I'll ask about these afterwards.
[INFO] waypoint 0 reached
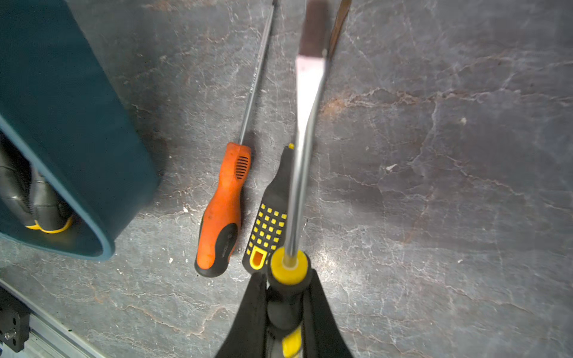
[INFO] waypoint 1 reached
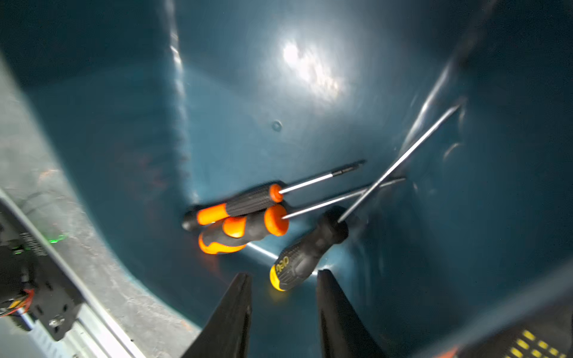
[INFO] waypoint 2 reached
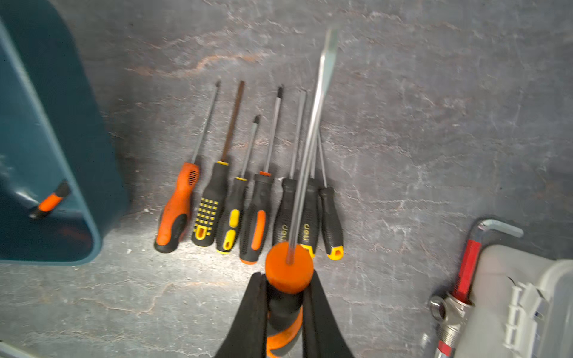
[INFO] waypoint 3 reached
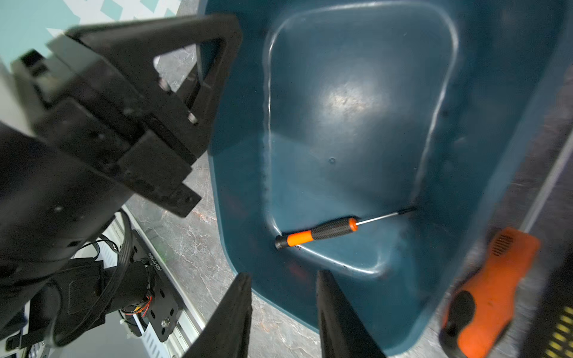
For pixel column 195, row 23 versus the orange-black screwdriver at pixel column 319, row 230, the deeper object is the orange-black screwdriver at pixel column 319, row 230.
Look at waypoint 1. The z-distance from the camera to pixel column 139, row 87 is 101 mm.
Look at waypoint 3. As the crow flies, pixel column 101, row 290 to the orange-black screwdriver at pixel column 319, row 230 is 312 mm.
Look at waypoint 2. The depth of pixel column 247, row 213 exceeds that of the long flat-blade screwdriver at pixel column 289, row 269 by 145 mm.
